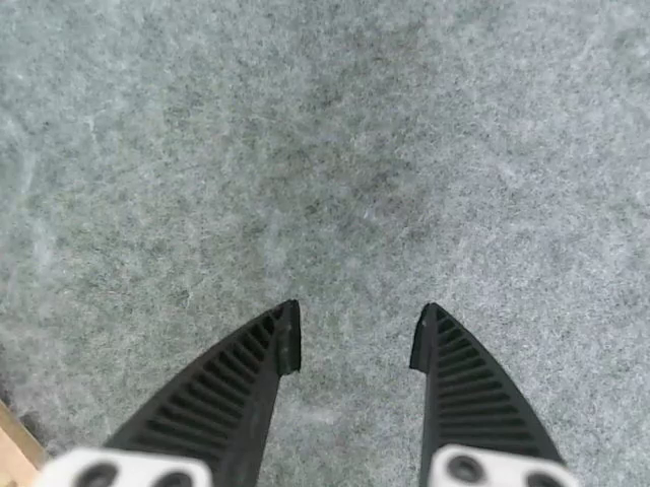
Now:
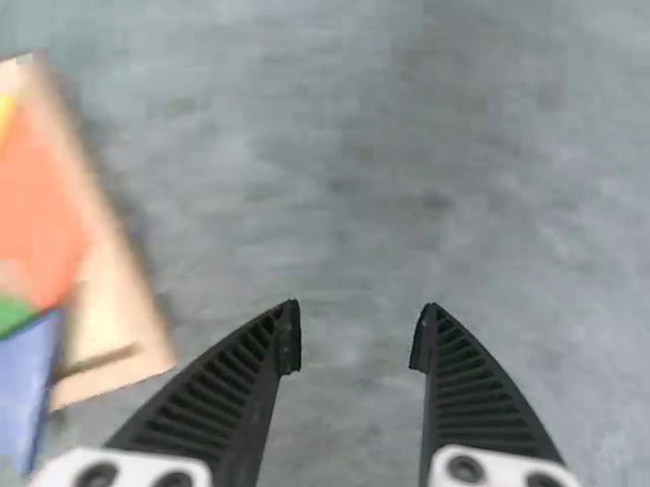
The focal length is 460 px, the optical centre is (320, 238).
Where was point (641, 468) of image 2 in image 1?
[579, 409]
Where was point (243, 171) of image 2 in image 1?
[60, 270]
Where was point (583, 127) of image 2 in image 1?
[359, 108]
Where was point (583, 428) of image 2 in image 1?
hidden
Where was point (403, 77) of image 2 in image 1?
[174, 129]
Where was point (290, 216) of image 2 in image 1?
[121, 293]
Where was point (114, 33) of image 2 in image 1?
out of view
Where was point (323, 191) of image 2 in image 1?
[143, 258]
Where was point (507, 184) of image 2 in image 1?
[312, 186]
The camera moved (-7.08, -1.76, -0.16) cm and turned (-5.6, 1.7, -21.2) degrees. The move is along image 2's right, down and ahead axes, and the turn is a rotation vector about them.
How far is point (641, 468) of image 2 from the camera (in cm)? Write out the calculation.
Match in image 1: (579, 409)
Lens distortion: small
With the camera's turn undone = (579, 409) rotated by (5.6, -1.7, 21.2) degrees = (485, 433)
Parallax in x = 485 − 641 = -156 px
Pixels from centre = 485 − 320 = 165 px
Depth = (focal length × move right − pixels from centre × move ahead) ÷ parallax = (460 × (-7.08) − 165 × (-0.16)) ÷ (-156) = (-3256.8 − (-26.4)) ÷ (-156) = -3230.4 ÷ (-156) = 20.7 cm
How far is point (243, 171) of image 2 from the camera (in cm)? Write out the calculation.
Match in image 1: (60, 270)
Lens distortion: small
With the camera's turn undone = (60, 270) rotated by (5.6, -1.7, 21.2) degrees = (54, 125)
Parallax in x = 54 − 243 = -189 px
Pixels from centre = 54 − 320 = -266 px
Depth = (focal length × move right − pixels from centre × move ahead) ÷ parallax = (460 × (-7.08) − (-266) × (-0.16)) ÷ (-189) = (-3256.8 − 42.56) ÷ (-189) = -3299.36 ÷ (-189) = 17.5 cm
